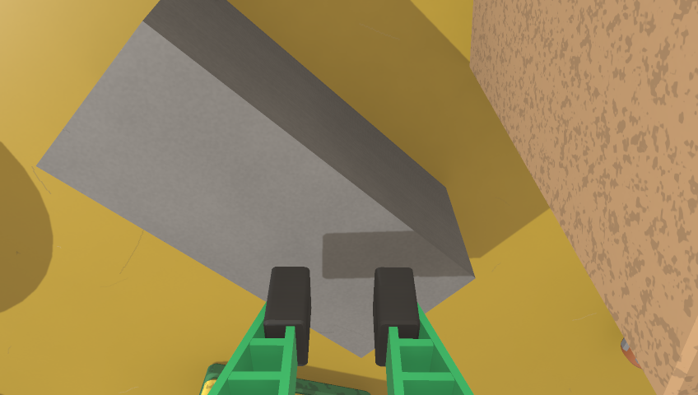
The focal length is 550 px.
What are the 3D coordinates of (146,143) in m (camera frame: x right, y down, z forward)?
(-0.039, -0.010, 0.105)

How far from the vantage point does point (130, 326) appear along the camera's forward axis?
18.9cm

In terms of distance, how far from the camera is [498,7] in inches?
4.28

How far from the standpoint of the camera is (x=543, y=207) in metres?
0.17

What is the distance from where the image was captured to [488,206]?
16.5 centimetres

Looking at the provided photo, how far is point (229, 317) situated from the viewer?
0.19m

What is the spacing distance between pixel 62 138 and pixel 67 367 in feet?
0.43

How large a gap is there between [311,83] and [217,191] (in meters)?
0.04

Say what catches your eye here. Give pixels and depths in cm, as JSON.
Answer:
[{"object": "block", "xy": [258, 169], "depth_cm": 10.9}]

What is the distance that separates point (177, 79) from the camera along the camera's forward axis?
98 millimetres

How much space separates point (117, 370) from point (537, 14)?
189 millimetres

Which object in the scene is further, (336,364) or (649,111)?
(336,364)

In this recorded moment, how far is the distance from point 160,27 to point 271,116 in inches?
0.97

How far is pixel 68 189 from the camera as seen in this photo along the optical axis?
156 millimetres

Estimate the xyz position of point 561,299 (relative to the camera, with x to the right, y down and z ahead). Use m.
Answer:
(0.074, 0.036, 0.190)

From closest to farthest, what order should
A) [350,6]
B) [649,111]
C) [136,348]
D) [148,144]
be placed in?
[649,111]
[148,144]
[350,6]
[136,348]

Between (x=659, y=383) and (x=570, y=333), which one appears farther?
(x=570, y=333)

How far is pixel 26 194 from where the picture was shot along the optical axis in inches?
6.14
